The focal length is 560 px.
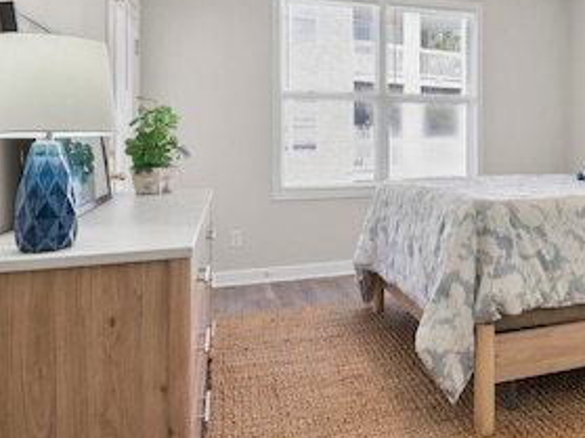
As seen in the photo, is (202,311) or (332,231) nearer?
(202,311)

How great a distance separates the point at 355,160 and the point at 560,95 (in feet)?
6.86

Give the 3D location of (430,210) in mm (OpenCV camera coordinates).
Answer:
(638, -38, 2494)

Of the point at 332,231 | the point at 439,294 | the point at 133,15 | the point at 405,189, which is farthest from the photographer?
the point at 332,231

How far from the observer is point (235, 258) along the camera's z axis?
461cm

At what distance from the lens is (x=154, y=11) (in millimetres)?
4301

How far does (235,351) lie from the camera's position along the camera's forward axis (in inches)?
126

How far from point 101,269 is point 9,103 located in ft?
1.39

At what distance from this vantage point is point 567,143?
4.85 m

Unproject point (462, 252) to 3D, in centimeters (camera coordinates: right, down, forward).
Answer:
(65, 13, 206)

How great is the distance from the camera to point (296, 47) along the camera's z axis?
4.52 meters

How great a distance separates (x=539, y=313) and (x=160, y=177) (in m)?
1.92

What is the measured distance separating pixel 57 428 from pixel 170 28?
3.43 metres

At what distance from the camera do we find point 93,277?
145cm

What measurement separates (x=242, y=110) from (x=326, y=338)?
203 cm

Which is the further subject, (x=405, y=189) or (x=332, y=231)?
(x=332, y=231)

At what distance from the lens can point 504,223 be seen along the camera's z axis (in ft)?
6.76

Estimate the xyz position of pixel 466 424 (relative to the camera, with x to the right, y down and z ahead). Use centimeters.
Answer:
(69, 80, 219)

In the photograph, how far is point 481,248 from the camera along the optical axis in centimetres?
206

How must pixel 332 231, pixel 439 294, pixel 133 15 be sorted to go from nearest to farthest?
pixel 439 294 → pixel 133 15 → pixel 332 231

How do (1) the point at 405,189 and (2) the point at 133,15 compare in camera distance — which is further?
(2) the point at 133,15

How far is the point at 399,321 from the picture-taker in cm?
343

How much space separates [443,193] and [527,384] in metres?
0.95
